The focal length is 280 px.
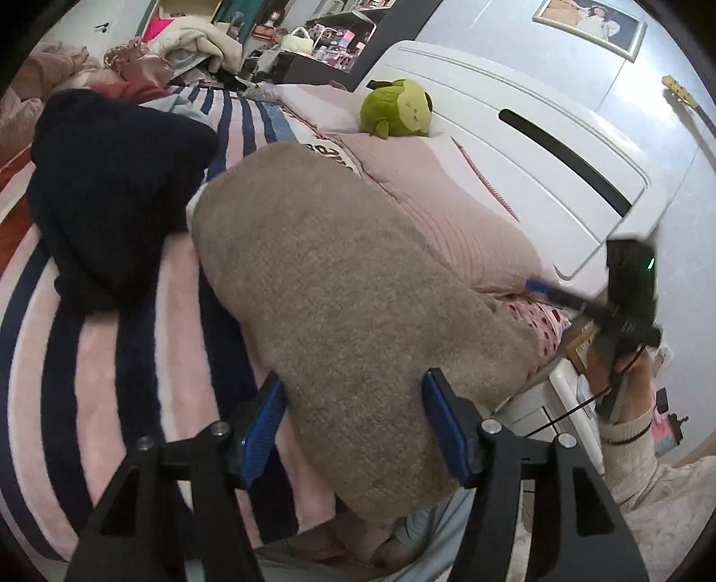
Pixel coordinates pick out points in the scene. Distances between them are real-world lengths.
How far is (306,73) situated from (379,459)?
1.61 meters

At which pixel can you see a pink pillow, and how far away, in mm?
[448,202], 481 mm

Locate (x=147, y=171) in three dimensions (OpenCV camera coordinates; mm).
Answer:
(-196, -122, 178)

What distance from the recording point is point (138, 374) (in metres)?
0.14

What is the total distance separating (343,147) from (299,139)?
0.13 metres

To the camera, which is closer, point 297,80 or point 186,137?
point 186,137

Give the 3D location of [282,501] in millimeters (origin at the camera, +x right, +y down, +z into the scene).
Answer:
(-48, 127, 135)

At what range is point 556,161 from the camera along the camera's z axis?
22.12 inches

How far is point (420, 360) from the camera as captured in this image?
125mm

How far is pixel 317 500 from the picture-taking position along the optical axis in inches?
5.75

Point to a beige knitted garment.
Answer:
(340,287)

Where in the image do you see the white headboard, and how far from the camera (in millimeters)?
[537, 134], 591 millimeters

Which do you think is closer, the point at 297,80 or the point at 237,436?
the point at 237,436

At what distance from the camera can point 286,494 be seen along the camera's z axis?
0.14 meters

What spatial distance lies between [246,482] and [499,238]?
506 mm

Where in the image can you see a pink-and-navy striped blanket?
[67,358]

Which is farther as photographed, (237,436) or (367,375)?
(367,375)

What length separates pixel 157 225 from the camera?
0.20m

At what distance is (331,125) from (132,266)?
806mm

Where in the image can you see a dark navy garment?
[112,188]

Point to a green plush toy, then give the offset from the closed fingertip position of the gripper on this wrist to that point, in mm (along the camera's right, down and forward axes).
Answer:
(396, 110), offset (117, -601, 532)

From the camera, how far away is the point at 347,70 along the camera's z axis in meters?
1.12

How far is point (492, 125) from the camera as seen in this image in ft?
2.30
